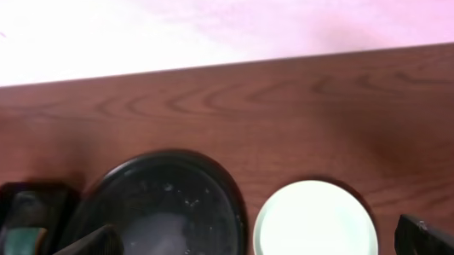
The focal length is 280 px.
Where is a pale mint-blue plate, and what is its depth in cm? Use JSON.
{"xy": [315, 238], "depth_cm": 44.3}
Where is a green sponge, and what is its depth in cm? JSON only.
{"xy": [19, 246], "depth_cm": 52.7}
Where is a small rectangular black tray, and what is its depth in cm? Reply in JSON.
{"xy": [2, 205], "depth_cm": 58.5}
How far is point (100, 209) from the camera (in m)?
0.55
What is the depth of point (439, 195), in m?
0.44
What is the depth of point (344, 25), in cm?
54.7
